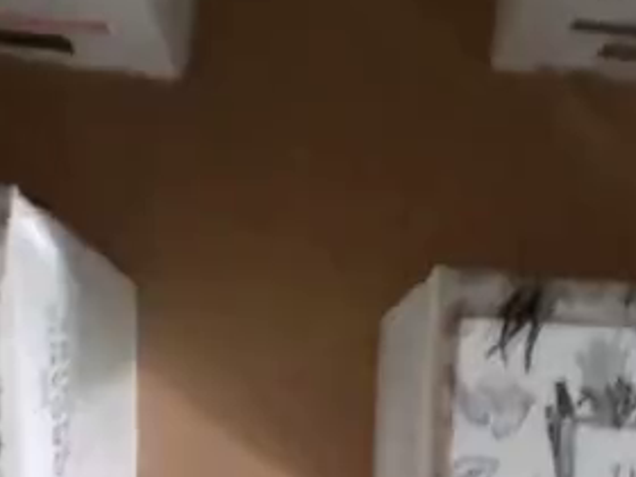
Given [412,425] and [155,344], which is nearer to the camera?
[412,425]

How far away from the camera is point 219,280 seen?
1.307 ft

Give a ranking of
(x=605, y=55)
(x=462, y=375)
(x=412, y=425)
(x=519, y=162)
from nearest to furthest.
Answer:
(x=462, y=375) < (x=412, y=425) < (x=605, y=55) < (x=519, y=162)

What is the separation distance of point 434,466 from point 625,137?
0.702ft

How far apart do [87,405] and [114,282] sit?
6.9cm

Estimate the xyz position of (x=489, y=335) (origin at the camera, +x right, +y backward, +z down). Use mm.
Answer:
(27, -212, 15)

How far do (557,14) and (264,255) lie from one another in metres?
0.112

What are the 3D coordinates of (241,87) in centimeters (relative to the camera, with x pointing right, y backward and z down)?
(-2.2, -40.3, -4.4)

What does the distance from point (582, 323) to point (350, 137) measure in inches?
7.77

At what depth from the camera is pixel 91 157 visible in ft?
1.313

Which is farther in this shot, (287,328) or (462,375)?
(287,328)

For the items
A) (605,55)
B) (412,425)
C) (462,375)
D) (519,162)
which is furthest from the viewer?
(519,162)

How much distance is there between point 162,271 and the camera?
15.69 inches

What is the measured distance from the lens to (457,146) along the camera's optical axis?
1.324 feet

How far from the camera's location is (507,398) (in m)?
0.211

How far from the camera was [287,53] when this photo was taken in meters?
0.405

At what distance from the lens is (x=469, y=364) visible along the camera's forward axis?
8.33 inches

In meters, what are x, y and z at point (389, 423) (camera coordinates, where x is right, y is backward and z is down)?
(0.017, -0.324, 0.044)

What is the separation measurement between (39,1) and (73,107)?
0.078 metres

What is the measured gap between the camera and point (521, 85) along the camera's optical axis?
406 mm

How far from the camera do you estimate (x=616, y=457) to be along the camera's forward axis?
8.29 inches

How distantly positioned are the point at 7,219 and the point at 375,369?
0.198 meters

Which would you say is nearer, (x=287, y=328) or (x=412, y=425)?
(x=412, y=425)
